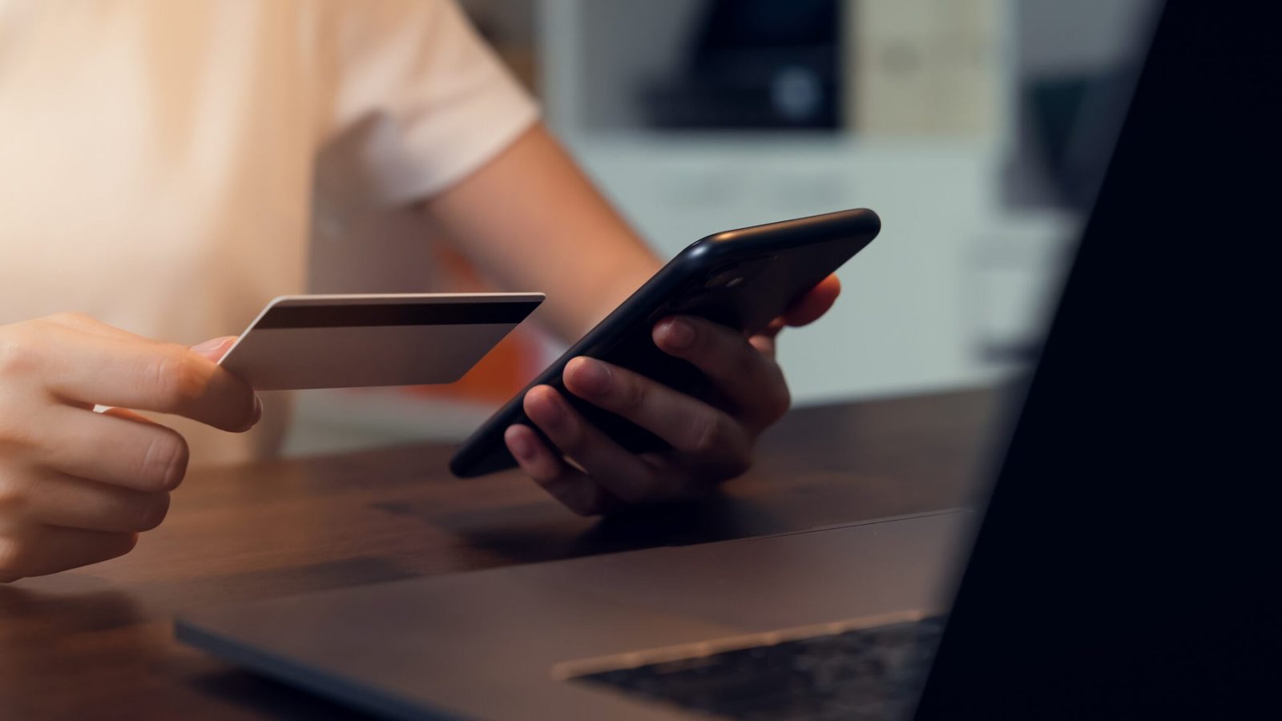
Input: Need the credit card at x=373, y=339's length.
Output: 3.8 in
